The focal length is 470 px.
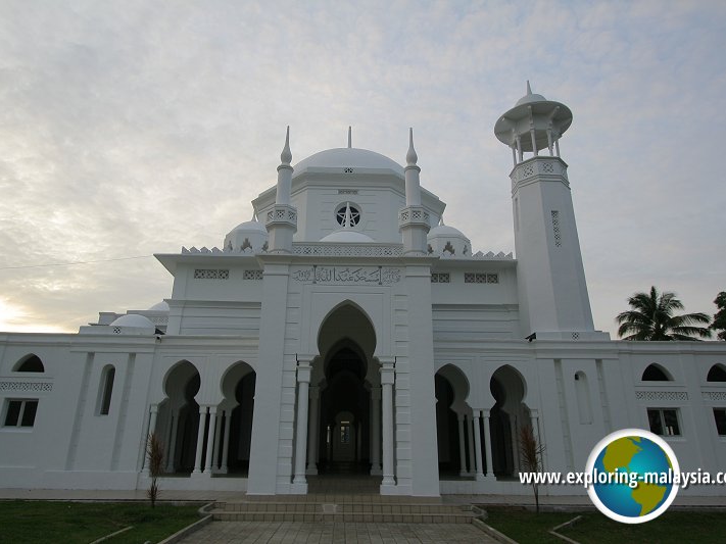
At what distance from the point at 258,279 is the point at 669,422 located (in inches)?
583

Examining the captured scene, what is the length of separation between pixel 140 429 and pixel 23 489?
345 cm

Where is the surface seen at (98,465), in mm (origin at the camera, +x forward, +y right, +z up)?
(13738, -7719, -5658)

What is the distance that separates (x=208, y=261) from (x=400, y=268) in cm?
869

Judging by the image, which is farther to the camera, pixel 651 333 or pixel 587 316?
pixel 651 333

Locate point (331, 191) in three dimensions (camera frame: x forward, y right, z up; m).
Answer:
(19.33, -1.29, 3.30)

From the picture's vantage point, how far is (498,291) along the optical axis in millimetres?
18502

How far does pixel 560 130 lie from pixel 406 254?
974 centimetres

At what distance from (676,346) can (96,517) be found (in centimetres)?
1677

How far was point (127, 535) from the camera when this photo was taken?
328 inches

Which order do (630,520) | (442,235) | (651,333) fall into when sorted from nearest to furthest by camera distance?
1. (630,520)
2. (442,235)
3. (651,333)

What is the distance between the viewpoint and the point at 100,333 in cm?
1505

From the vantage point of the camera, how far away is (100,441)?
13979 mm

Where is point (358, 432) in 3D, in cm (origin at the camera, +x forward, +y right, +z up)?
(1922, -17, -650)

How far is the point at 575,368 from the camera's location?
1489cm

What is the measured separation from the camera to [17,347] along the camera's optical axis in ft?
49.4

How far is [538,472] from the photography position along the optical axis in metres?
13.3

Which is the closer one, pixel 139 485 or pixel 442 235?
pixel 139 485

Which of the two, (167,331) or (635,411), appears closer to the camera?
(635,411)

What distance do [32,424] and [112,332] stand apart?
356 centimetres

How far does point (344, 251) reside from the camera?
13518 mm

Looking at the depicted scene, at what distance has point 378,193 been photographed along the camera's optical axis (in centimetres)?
1930

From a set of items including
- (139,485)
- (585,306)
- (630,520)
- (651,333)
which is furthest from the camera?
(651,333)
